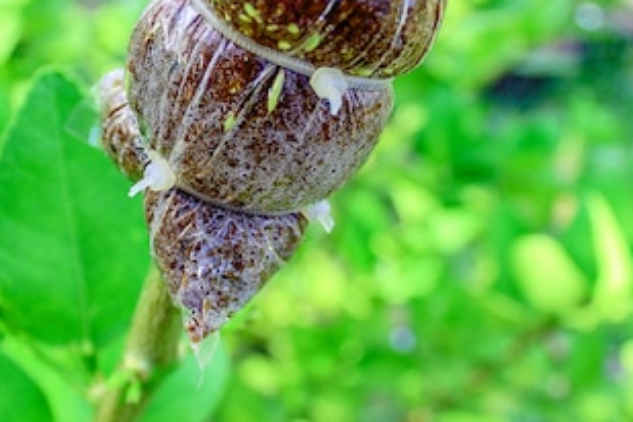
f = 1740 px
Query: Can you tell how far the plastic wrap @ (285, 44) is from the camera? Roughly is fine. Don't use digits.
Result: Thirty-three centimetres
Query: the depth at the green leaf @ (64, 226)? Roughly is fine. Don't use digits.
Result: Forty-three centimetres
